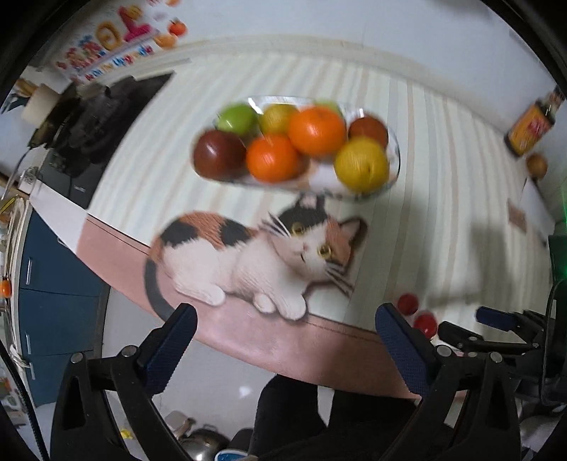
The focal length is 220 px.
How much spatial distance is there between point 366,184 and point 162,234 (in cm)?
27.2

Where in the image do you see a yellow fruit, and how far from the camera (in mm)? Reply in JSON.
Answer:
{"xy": [361, 165], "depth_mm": 198}

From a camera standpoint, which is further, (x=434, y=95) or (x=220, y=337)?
(x=434, y=95)

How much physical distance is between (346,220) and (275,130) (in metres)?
0.140

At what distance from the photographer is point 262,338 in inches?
9.20

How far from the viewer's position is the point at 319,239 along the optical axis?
0.834ft

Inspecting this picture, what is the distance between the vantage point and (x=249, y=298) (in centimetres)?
24.6

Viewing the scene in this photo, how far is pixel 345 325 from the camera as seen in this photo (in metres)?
0.229

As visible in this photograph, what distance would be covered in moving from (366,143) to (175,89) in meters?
0.439

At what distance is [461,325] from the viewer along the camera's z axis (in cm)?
20.9

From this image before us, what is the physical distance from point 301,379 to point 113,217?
38.6cm

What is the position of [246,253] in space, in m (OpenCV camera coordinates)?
(-0.046, 0.014, 0.258)

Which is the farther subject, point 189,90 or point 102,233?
point 189,90

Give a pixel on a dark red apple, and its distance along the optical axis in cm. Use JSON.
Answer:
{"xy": [220, 154], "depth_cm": 20.9}

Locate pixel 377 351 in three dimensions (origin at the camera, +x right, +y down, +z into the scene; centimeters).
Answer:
(11.0, 13.0, 21.7)

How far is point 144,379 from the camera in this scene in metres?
0.054

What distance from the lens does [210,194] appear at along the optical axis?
28.2 centimetres

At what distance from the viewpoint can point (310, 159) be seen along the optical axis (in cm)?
27.1

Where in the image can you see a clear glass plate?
(395, 163)

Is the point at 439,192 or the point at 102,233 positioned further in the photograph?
the point at 102,233
